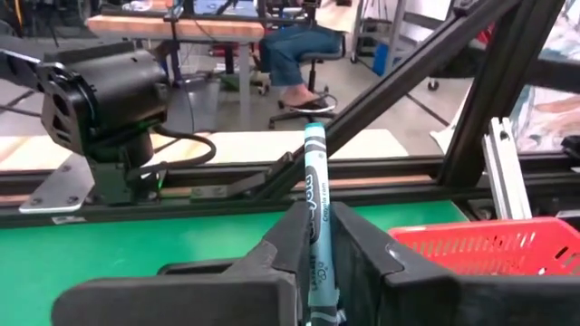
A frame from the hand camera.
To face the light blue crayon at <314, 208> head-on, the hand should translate 3 millimeters left and 7 millimeters up.
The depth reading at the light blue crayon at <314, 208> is 100 millimeters.
